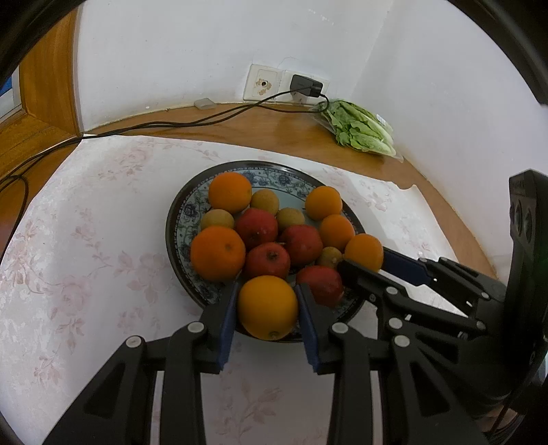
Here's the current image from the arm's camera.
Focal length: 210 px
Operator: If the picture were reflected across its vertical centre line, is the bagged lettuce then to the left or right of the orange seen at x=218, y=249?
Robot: left
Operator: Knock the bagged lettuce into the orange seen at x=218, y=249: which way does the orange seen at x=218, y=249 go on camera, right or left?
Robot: left
